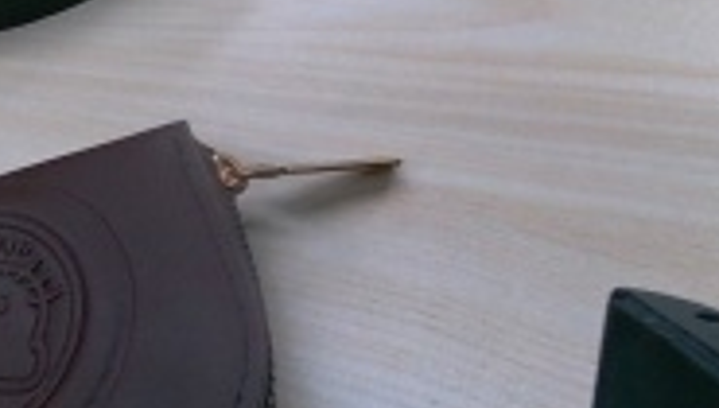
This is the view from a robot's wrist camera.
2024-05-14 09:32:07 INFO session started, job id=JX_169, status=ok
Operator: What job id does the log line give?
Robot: JX_169
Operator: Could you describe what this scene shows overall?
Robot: A dark brown pouch with an embossed round emblem lies on a pale surface with a wood-like grain, and a gold-coloured zipper pull sticks out from its corner. Dark objects are partly visible at the lower right and upper left edges. The picture is a bit blurry.
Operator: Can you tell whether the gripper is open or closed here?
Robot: No, that isn't clear from this view.
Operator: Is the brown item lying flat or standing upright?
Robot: Lying flat.
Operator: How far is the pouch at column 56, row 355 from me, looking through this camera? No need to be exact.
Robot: 0.13 meters
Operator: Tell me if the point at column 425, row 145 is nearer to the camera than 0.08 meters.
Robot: nope
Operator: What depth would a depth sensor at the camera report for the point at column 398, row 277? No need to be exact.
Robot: 0.16 meters
